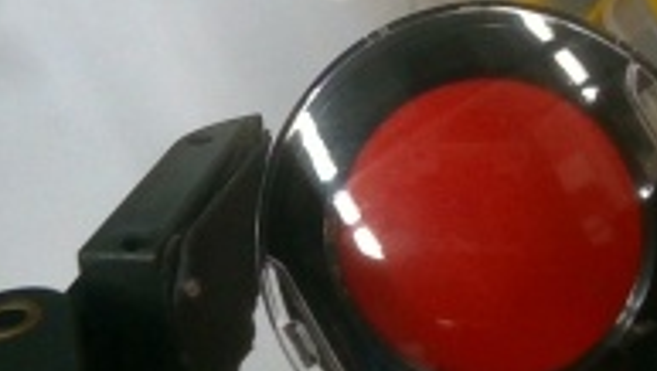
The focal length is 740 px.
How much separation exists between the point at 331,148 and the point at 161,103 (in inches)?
9.98

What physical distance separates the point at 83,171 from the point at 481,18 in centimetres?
27.0

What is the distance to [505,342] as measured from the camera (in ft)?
0.263

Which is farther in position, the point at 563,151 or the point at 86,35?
the point at 86,35

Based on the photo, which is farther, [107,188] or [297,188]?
[107,188]

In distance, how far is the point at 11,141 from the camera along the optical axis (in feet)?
1.074

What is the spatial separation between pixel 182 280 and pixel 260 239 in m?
0.016

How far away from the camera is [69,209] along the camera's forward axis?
12.65 inches

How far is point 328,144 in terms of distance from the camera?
8.3cm

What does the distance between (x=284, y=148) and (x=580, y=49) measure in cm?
3.5

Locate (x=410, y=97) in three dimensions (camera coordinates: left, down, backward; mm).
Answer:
(-9, -10, -82)

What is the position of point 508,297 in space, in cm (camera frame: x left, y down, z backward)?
(-2.0, 1.2, -8.0)

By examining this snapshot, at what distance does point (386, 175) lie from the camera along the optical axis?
0.269ft

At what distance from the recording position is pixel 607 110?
79mm

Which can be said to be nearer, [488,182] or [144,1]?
[488,182]

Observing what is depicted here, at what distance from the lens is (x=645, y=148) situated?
0.078m

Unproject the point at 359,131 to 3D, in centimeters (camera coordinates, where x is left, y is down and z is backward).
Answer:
(-0.4, -0.6, -8.3)

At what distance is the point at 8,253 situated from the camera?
32.1cm

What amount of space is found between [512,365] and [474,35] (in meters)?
0.037

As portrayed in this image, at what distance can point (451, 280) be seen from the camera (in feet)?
0.265
